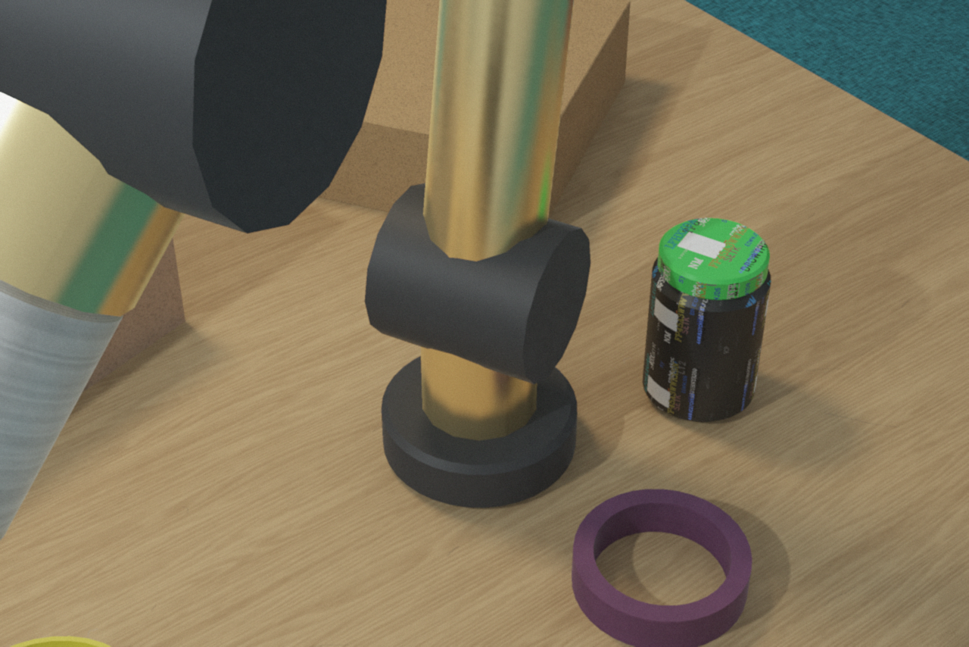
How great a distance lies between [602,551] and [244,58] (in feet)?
1.904

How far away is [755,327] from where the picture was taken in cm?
94.5

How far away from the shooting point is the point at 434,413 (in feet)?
3.039

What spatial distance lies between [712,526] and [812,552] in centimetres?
6.3

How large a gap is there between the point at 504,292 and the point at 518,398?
9.7 centimetres

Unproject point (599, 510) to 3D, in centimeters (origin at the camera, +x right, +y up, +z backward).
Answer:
(6.5, -10.6, -89.5)

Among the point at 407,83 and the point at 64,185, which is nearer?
the point at 64,185

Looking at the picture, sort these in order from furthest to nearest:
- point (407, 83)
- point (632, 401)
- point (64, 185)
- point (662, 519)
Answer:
point (407, 83) → point (632, 401) → point (662, 519) → point (64, 185)

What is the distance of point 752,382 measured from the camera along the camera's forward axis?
981mm

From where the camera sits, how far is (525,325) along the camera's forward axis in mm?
837

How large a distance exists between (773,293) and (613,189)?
6.37 inches

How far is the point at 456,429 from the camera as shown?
36.31 inches

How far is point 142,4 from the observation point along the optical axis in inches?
14.02

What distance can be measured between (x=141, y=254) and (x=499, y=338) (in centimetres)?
45.3

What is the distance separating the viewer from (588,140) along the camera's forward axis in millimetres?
1223

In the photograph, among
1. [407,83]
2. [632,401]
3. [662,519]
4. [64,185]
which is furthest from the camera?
[407,83]

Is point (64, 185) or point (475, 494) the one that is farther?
point (475, 494)

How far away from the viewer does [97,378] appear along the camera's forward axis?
1013mm

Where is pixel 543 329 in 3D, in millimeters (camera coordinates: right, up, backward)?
(32, -3, -864)

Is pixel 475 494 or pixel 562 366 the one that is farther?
pixel 562 366

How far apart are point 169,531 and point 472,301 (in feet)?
0.755

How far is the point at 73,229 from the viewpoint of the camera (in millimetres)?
388

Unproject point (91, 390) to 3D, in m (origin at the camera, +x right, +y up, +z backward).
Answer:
(-0.251, -0.043, -1.009)
